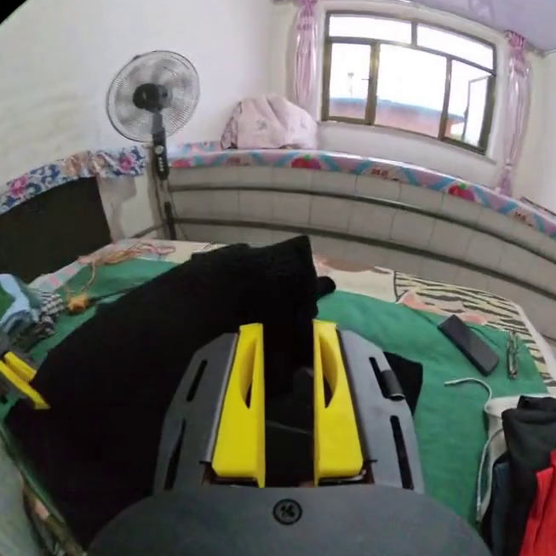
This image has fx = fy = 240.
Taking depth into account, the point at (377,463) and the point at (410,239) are 4.8 ft apart.
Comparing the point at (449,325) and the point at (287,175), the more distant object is the point at (287,175).
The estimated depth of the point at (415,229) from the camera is 4.1 ft.
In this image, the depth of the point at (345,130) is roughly 9.4 ft.
